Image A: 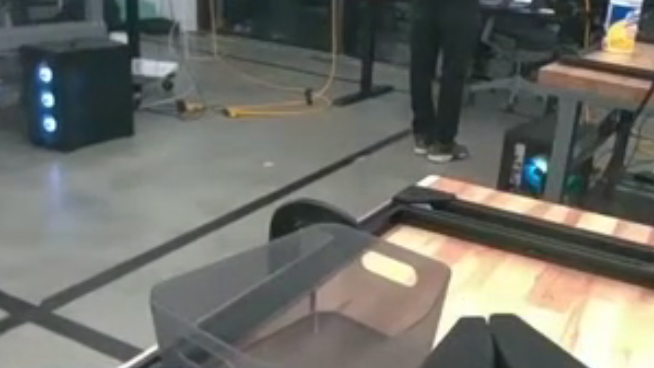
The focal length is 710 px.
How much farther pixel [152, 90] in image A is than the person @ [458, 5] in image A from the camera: 0.86 m.
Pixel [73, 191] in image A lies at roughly 3.01 m from the camera.
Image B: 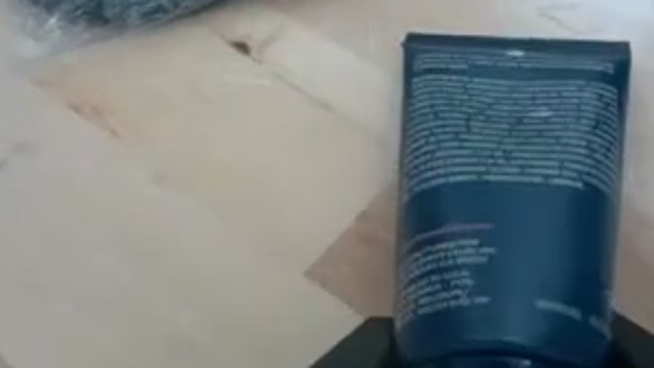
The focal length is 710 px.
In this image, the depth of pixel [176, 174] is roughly 0.14 m.
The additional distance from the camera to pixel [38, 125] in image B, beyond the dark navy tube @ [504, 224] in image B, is 0.06 m.
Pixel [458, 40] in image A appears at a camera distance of 3.35 m.
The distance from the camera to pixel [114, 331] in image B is 0.13 m.
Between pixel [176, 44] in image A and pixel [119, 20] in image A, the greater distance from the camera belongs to pixel [176, 44] in image A.
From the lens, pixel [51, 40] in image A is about 3.56 m away.
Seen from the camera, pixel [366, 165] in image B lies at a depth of 0.14 m.
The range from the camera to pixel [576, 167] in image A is 2.20 m.
